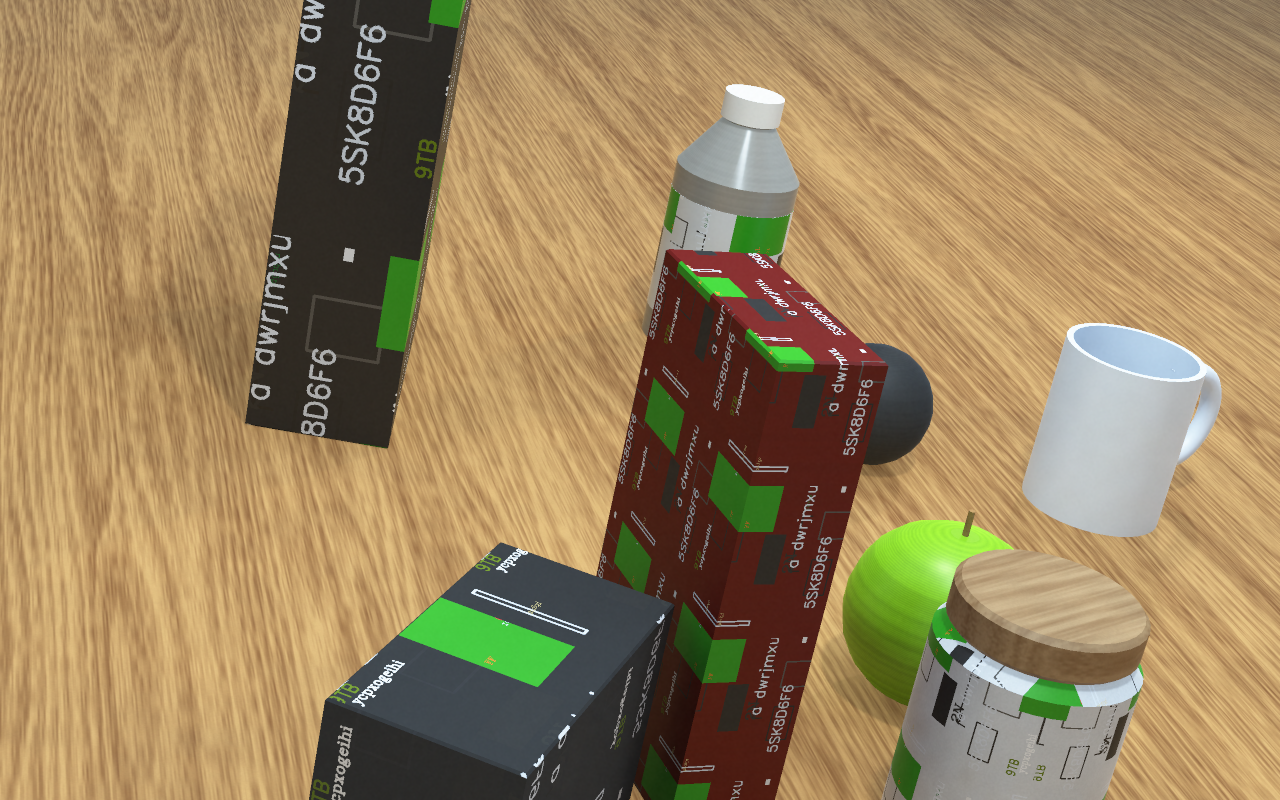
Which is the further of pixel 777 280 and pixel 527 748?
pixel 777 280

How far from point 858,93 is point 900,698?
3.085ft

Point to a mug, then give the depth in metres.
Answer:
[1118,428], 0.981 metres

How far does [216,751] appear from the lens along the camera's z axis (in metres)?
0.705

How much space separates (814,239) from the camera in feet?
4.329

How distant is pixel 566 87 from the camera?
1.524 metres

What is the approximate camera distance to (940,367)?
1160 millimetres

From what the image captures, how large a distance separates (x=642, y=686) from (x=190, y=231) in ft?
1.724

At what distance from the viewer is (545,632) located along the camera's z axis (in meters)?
0.663

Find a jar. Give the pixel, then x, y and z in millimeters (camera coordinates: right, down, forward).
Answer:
(1022, 684), at (120, 89, 685)

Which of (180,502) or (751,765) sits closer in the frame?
(751,765)

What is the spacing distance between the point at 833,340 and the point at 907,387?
0.329 meters

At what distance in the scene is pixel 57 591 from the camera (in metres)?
0.776

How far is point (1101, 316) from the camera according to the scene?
129.2 centimetres

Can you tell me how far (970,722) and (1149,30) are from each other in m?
1.567

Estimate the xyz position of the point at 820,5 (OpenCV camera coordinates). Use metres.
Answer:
(0.161, -0.352, 1.941)

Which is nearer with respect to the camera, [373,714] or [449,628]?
[373,714]

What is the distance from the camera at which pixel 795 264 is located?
1269 mm

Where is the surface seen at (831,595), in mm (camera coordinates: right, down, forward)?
(78, 80, 892)
